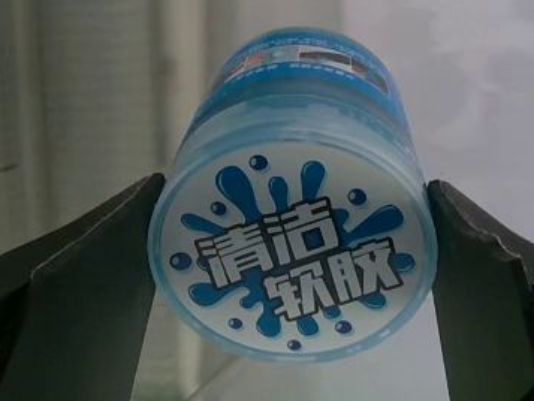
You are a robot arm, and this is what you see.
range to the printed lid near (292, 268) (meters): 0.130
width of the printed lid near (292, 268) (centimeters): 6.1
